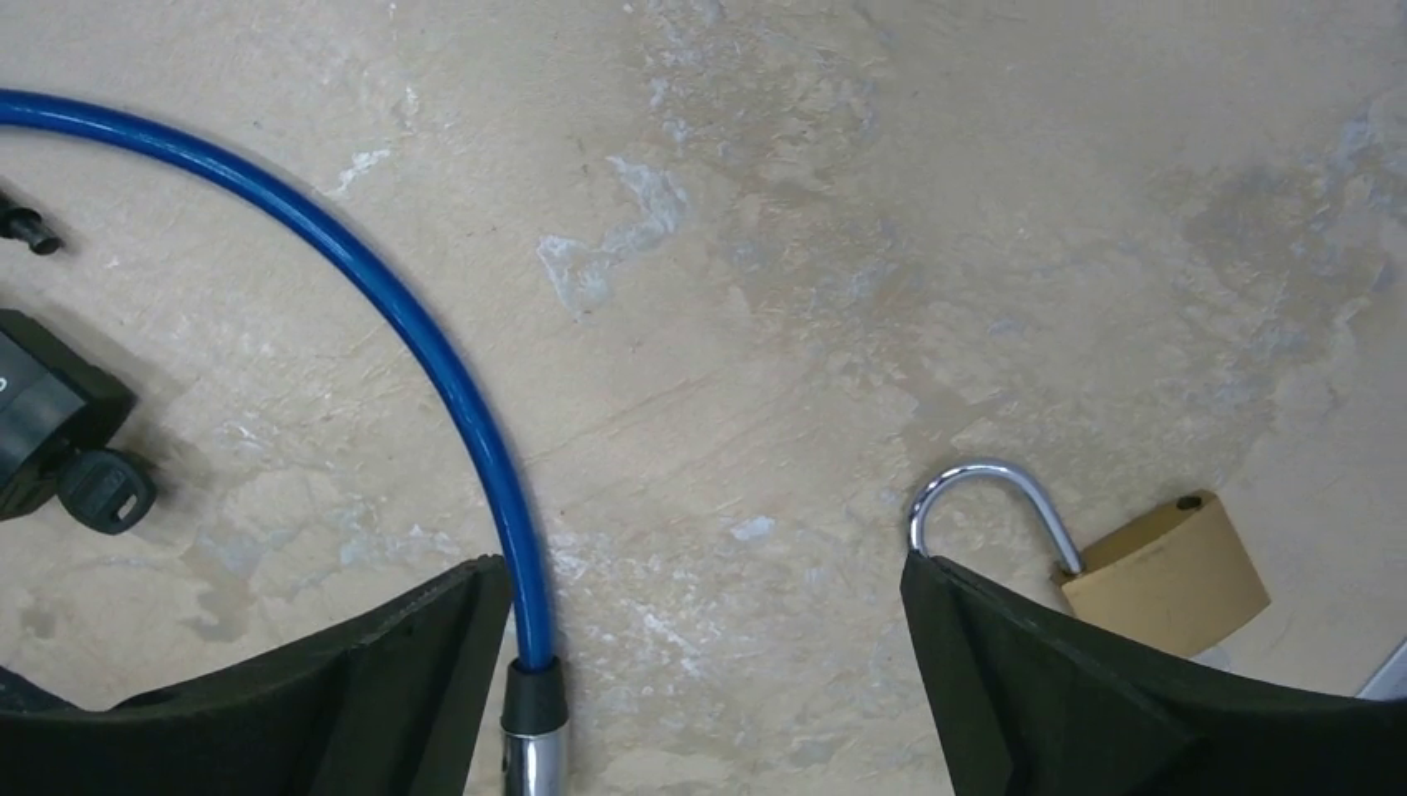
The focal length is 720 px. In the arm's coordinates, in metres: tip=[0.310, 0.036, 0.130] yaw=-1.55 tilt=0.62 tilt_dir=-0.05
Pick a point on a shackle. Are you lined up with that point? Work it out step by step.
Shackle: pixel (979, 468)
Spot straight below the gripper: (689, 465)
Offset right in the picture ≈ 0.108 m
Offset up in the picture ≈ -0.002 m
Picture right, in the arm's axes = (cos(yaw), sin(yaw)) = (cos(-1.55), sin(-1.55)) = (0.021, -1.000)
Picture up, in the arm's axes = (-sin(yaw), cos(yaw)) = (1.000, 0.021)
Move = offset right * picture right + offset up * picture up = 0.108 * (0.021, -1.000) + (-0.002) * (1.000, 0.021) = (0.000, -0.108) m
New position = tip + move = (0.310, 0.036) + (0.000, -0.108) = (0.310, -0.072) m
Length of the move = sqrt(0.000^2 + (-0.108)^2) = 0.108 m
Lined up (within 0.02 m)? 0.108 >= 0.02, so no
